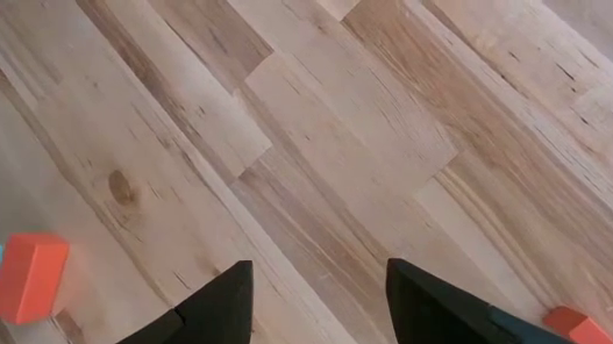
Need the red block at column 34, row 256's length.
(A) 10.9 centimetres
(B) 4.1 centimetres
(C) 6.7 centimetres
(C)
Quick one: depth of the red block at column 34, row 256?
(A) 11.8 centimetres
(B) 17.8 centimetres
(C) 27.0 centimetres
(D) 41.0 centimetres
(C)
